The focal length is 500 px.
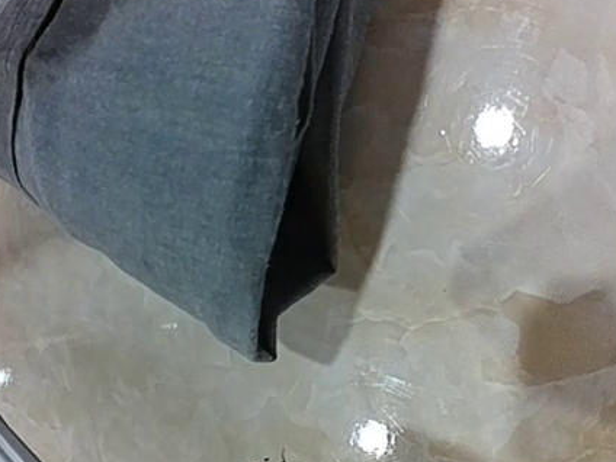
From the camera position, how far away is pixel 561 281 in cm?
13.8

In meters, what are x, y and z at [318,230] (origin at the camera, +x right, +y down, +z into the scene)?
(0.003, 0.000, 0.149)

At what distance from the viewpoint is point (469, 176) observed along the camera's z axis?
151 millimetres

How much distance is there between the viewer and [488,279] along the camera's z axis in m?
0.148

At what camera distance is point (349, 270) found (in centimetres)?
16.9

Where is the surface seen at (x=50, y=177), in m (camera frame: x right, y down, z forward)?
(-0.092, -0.019, 0.160)

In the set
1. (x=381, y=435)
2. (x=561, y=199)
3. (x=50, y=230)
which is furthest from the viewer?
(x=50, y=230)

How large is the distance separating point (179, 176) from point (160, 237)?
19mm

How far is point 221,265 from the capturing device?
12.3 centimetres

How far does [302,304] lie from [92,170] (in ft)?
0.281

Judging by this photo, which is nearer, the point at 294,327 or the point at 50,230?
the point at 294,327

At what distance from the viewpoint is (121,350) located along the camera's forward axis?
21.8cm

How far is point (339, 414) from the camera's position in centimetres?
16.9

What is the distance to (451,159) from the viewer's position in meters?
0.154

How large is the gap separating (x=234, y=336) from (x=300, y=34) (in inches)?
3.11

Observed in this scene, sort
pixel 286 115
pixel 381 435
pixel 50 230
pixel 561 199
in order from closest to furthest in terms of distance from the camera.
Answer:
pixel 286 115, pixel 561 199, pixel 381 435, pixel 50 230

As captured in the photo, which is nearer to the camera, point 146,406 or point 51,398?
point 146,406

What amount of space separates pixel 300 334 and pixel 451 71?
0.344 feet

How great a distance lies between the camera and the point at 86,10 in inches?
6.16

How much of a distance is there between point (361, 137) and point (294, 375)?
89mm

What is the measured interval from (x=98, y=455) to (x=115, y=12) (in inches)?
8.47

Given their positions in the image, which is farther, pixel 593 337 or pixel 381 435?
pixel 381 435

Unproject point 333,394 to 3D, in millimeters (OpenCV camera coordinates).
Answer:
(10, 58, 170)
